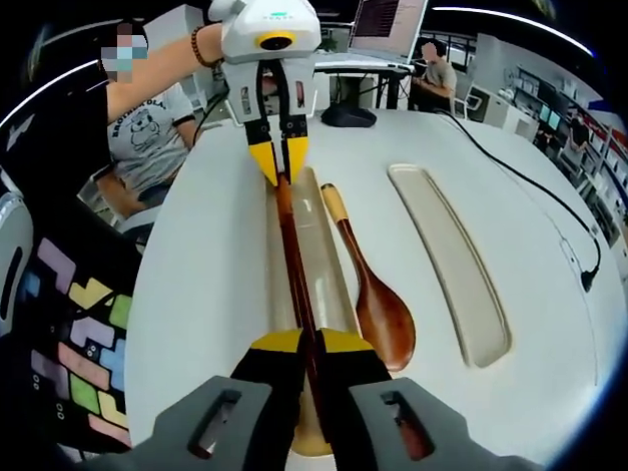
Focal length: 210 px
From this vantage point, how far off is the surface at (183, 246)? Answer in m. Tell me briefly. That's 0.18 m.
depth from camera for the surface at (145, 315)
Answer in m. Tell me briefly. Around 0.13 m.
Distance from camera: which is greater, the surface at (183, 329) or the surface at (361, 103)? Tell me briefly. The surface at (361, 103) is deeper.
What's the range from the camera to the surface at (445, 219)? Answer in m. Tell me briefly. I'd estimate 0.19 m.
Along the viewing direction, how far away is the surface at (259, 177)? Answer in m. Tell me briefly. Depth: 0.24 m.
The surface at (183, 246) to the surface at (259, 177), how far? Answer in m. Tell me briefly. Around 0.12 m, point to point.
